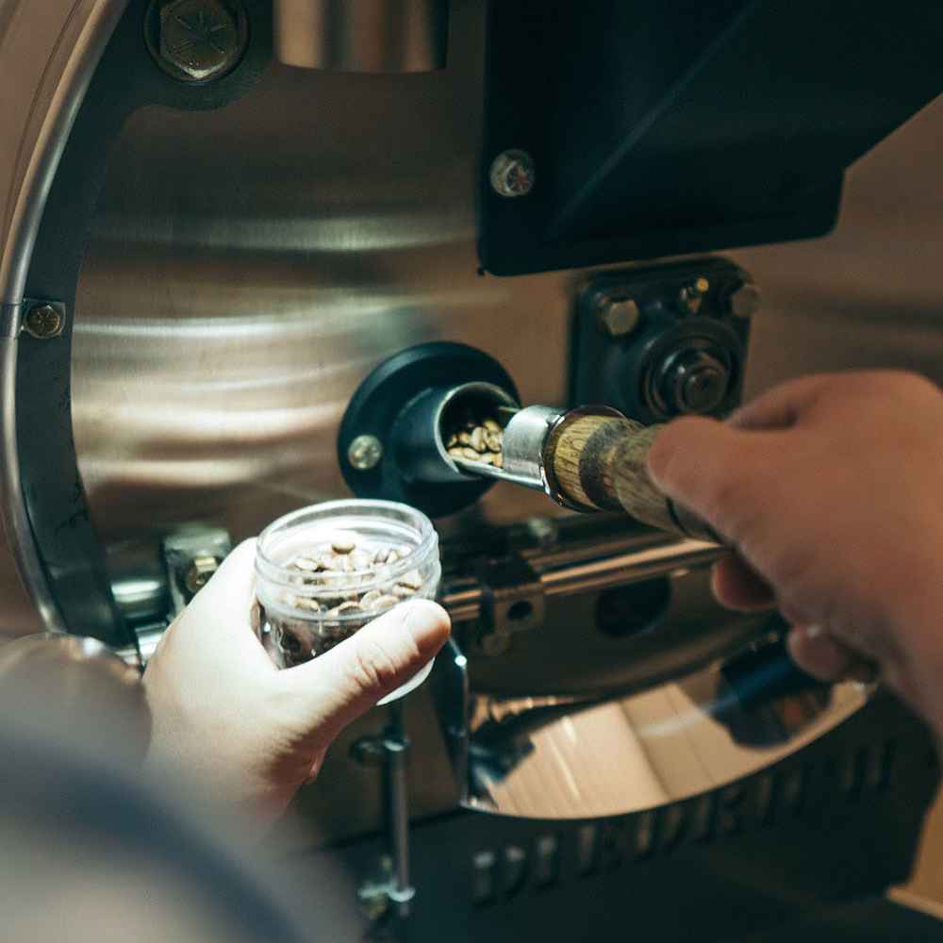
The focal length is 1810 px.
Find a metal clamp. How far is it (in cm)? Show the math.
Position in the image: (508, 602)
Opposite edges: (498, 654), (518, 554)
Size in the image = √((518 − 498)² + (654 − 554)²) = 102 px
Real size ≈ 5.6 cm
Distance = focal length × real size / size in the image = 1810 × 5.6 / 102 = 99.4 cm
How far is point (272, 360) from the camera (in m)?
0.91
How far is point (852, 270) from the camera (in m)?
1.05
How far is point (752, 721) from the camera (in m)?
1.09
